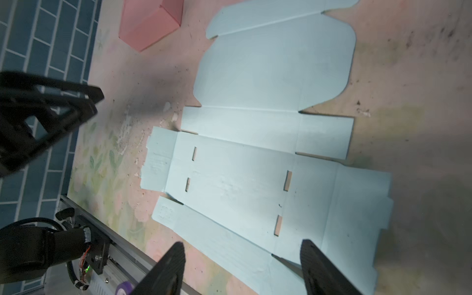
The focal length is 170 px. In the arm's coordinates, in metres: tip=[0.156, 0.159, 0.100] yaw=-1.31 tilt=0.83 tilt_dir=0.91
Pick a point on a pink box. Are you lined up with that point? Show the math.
Pink box: at (151, 19)
Going straight down, the gripper lands at: (288, 219)
Gap right in the picture ≈ -0.220 m
Gap up in the picture ≈ 0.314 m
Picture right, in the arm's axes = (cos(yaw), sin(yaw)) = (cos(-1.31), sin(-1.31)) = (0.258, -0.966)
Picture up, in the arm's axes = (-sin(yaw), cos(yaw)) = (0.966, 0.258)
Move = gap right * picture right + gap up * picture up = -0.220 * (0.258, -0.966) + 0.314 * (0.966, 0.258) = (0.247, 0.294) m
Goal = tip + move = (0.156, 0.159) + (0.247, 0.294) = (0.403, 0.453) m
Length of the move = sqrt(0.247^2 + 0.294^2) = 0.384 m
Lined up (within 0.02 m)? 0.384 >= 0.02, so no
